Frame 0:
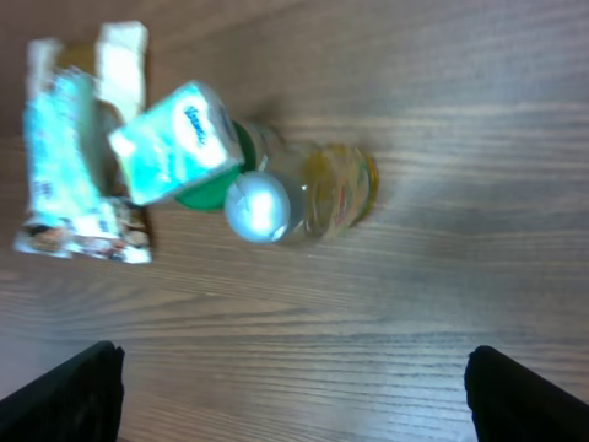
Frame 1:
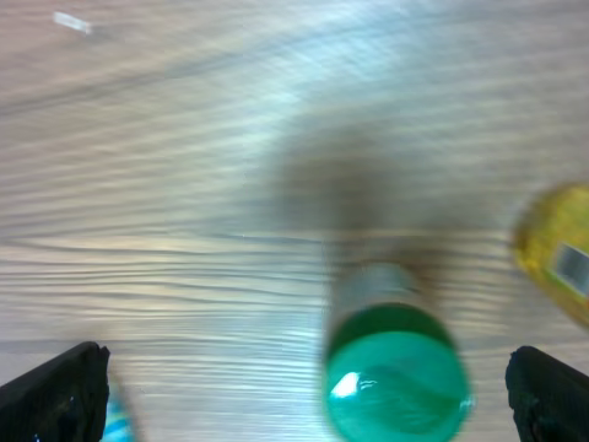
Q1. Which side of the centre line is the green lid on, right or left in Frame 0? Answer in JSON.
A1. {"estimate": "left"}

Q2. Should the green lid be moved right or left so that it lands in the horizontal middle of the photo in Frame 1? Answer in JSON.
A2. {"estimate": "left"}

